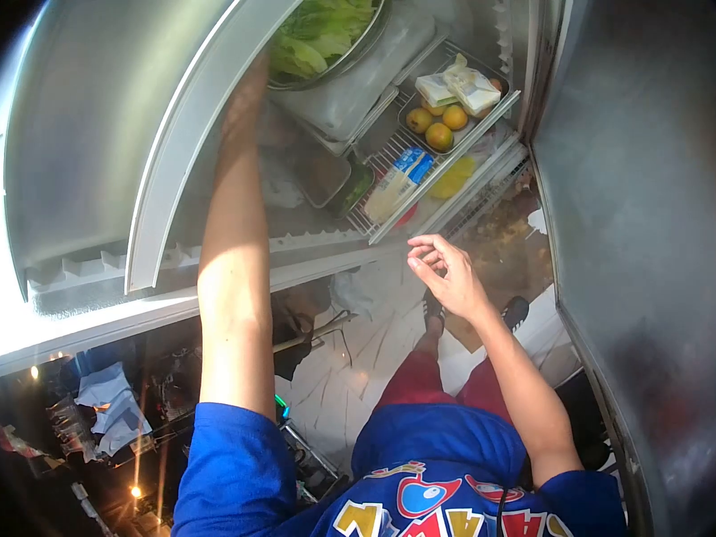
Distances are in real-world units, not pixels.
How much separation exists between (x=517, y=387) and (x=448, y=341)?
994mm

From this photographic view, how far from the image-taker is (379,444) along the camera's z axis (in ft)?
1.45

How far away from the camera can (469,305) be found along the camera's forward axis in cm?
34.0

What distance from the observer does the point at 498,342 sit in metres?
0.32

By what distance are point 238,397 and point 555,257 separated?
0.90 metres

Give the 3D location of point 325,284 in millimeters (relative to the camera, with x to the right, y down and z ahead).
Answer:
(-183, 90, 1534)

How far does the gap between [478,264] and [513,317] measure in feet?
0.96

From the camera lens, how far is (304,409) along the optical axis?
6.146ft

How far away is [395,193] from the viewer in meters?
0.56

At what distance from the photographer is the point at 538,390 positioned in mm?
284

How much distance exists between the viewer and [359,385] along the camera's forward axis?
158.8 centimetres

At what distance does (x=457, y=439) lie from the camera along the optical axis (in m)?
0.40

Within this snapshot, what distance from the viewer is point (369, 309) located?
146.0cm

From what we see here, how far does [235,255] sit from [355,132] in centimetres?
31.7

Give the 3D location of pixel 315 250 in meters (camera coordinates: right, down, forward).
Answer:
(-0.079, -0.034, 0.513)

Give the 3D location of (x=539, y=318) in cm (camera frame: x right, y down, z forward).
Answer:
(83.2, 24.0, 105.6)

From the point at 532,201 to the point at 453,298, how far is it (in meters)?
0.98
